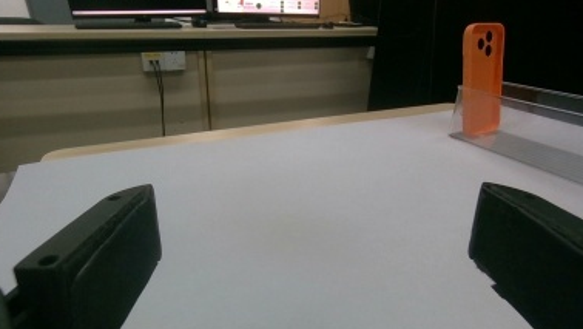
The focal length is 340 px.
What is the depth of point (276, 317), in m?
0.200
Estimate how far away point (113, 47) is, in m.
1.249
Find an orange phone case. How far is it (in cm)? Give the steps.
Location: (483, 39)
Endpoints: (483, 23), (483, 133)
Span in pixels = 133 - 23 = 110 px
Actual span ≈ 15.3 cm
Depth = focal length * actual span / span in pixels = 340 * 15.3 / 110 = 47.3 cm
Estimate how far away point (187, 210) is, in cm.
30.0
